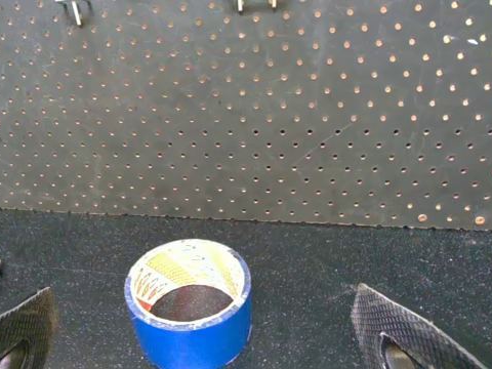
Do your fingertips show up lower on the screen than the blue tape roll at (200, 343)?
No
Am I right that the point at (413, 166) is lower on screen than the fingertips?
No
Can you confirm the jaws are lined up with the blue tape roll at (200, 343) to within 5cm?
No
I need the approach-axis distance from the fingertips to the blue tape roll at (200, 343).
67mm
